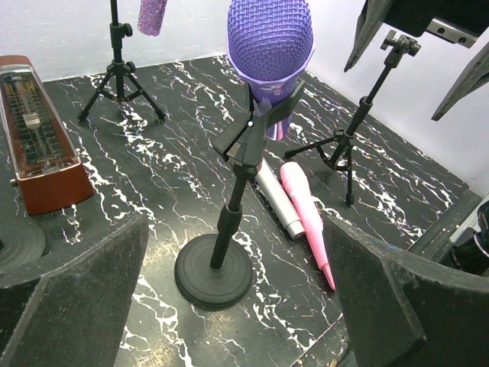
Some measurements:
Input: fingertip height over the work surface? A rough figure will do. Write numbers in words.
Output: twenty-eight centimetres
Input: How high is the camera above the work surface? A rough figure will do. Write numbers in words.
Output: forty centimetres
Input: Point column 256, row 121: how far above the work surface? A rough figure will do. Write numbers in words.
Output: twenty-seven centimetres
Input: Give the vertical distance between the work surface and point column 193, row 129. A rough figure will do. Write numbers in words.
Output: zero centimetres
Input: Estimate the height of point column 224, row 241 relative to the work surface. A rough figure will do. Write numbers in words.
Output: nine centimetres
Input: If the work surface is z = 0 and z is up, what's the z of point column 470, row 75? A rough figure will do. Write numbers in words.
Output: thirty-two centimetres
